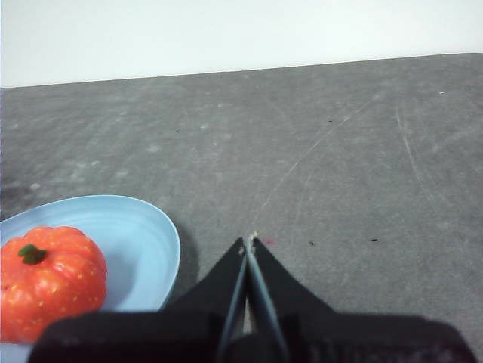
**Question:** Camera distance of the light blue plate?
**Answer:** 30.3 centimetres

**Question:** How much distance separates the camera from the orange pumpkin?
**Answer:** 21.0 centimetres

